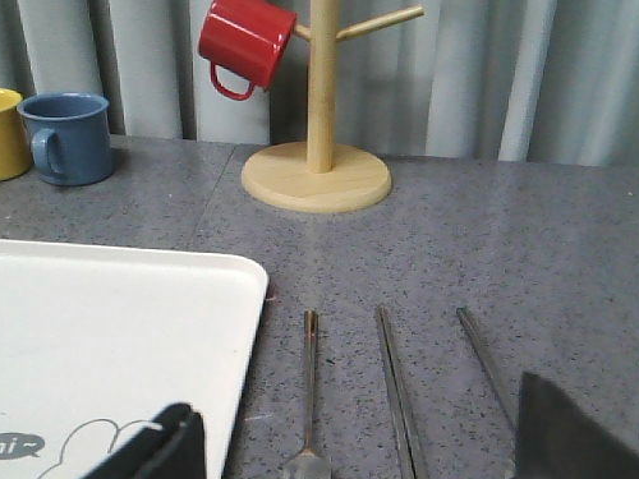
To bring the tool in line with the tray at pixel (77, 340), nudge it left.
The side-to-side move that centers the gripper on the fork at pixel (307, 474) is 3 centimetres left.
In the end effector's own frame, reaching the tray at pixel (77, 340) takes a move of 18 centimetres left, 11 centimetres down and 26 centimetres forward.
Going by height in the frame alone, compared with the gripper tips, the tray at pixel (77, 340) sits higher.
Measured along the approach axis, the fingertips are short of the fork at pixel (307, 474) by 17 centimetres.
